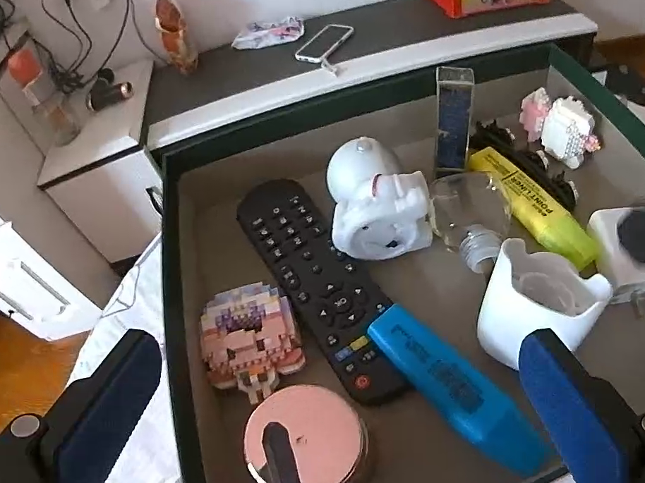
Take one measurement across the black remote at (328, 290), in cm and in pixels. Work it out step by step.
True size ~ 4.3 cm
Endpoints: (295, 312), (365, 267)
Size in the image = sqrt((365 - 295)**2 + (312 - 267)**2) = 83 px
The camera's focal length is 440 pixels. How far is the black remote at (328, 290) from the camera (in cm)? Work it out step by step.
Distance from the camera = focal length * true size / size in the image = 440 * 4.3 / 83 = 22.8 cm
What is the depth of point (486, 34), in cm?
94.8
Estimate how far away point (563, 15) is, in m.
0.971
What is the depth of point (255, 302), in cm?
21.3
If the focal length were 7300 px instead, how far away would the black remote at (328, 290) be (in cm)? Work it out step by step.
Distance from the camera = focal length * true size / size in the image = 7300 * 4.3 / 83 = 378.2 cm
